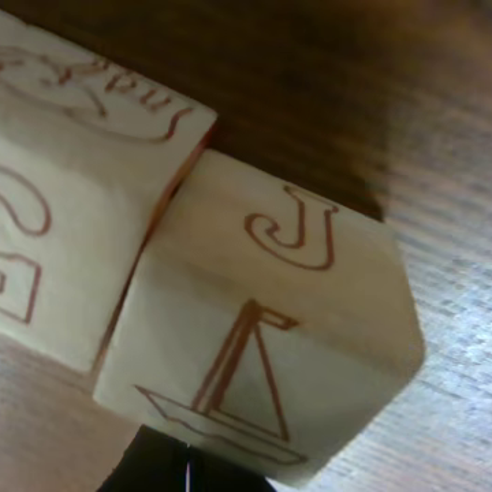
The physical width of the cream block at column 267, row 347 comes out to 3.0 cm.
